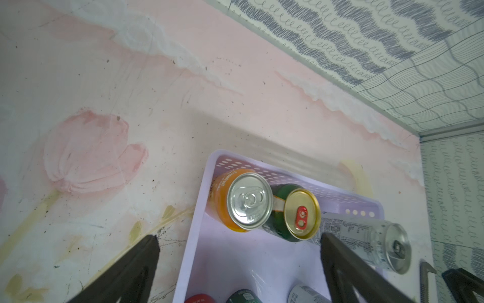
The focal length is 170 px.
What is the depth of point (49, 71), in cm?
22.8
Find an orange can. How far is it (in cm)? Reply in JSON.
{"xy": [241, 201], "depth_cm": 17.7}
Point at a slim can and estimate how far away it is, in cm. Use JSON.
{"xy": [293, 221], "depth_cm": 19.9}
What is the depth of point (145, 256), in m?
0.082
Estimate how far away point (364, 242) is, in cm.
22.3
